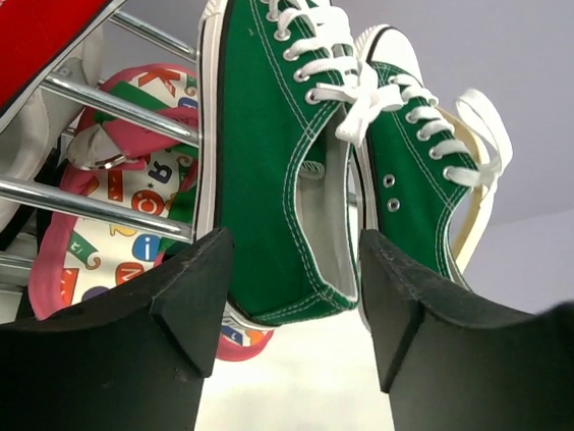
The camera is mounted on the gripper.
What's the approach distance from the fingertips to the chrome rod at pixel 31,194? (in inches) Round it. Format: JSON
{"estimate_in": 1}
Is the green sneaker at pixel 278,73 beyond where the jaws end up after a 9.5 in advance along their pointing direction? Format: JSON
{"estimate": false}
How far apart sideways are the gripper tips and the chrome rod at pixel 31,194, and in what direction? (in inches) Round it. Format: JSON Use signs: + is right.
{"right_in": -5}
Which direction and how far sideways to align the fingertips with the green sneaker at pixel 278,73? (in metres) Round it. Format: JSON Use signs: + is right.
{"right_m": -0.01}
